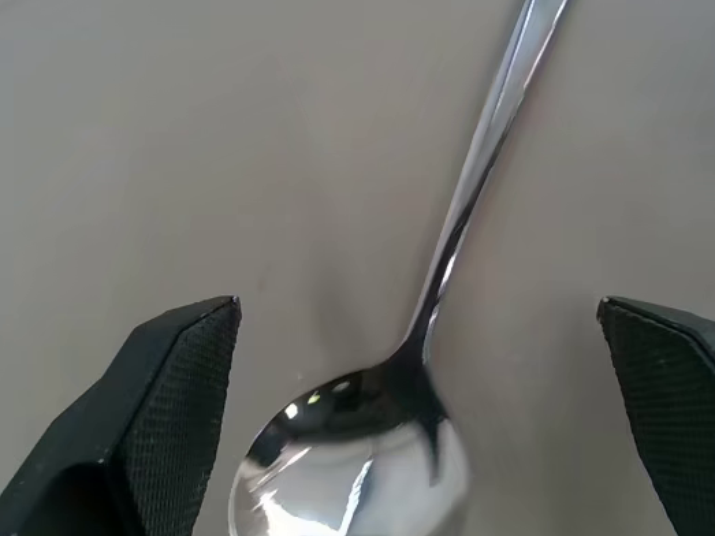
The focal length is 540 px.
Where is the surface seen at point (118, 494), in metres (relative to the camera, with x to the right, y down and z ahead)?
(-0.026, 0.025, 0.059)

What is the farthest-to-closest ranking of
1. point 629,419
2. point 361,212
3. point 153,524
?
point 361,212, point 629,419, point 153,524

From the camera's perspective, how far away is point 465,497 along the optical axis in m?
0.094

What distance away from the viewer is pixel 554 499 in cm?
8.8

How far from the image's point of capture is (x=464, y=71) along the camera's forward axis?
0.407 ft

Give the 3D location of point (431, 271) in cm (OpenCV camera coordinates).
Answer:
(1.6, 0.1, 11.6)

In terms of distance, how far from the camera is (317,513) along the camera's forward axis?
97 mm

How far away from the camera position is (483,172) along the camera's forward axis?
0.116m

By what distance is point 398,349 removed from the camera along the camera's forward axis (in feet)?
0.374

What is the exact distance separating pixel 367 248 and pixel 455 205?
0.022 meters

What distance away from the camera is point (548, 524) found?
0.086 meters

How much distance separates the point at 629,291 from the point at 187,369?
79 mm

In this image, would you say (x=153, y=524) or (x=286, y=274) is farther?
(x=286, y=274)

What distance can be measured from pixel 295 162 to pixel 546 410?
3.15 inches

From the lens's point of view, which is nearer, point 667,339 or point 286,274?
point 667,339

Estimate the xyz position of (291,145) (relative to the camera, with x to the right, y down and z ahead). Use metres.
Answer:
(-0.016, -0.030, 0.135)

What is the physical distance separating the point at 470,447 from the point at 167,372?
0.057m

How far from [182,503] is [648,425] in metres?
0.070

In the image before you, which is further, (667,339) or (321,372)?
(321,372)

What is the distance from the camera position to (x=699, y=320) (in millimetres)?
77

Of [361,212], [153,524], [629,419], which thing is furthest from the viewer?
[361,212]

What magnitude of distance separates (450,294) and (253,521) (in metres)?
0.059

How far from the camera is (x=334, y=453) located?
0.101m
